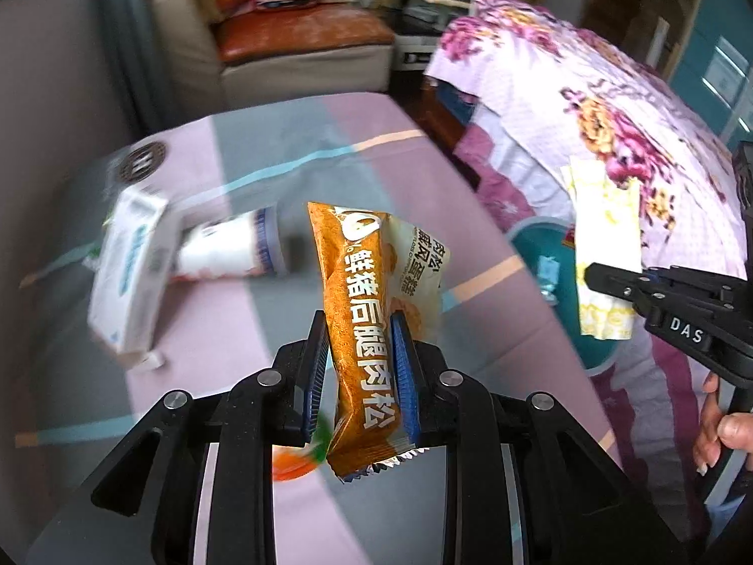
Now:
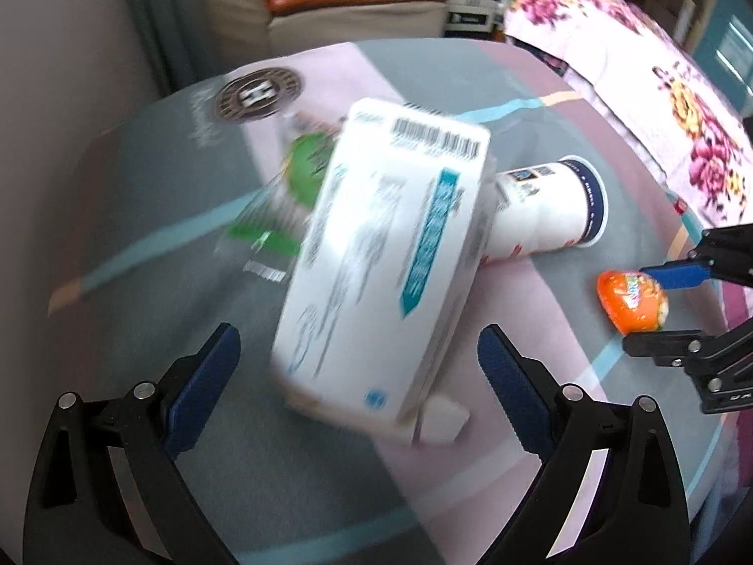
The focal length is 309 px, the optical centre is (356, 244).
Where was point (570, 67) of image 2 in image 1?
[480, 102]
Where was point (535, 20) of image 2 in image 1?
[453, 57]
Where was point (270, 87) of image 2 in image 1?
[151, 157]
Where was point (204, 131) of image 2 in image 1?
[109, 189]
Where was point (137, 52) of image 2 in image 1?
[111, 97]
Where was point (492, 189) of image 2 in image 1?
[168, 234]
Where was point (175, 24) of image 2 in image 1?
[142, 75]
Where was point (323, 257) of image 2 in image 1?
[104, 266]
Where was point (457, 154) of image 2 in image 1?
[147, 216]
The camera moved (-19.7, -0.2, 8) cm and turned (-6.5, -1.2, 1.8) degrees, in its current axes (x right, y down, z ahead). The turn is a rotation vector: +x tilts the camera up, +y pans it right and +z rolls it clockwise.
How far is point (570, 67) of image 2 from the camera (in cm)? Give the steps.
Same point in image 1: (480, 102)
Lens distortion: too large to triangulate
Estimated depth ≈ 48.8 cm
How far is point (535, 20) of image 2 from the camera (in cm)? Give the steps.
Same point in image 1: (453, 57)
Lens distortion: too large to triangulate
Estimated depth ≈ 51.2 cm
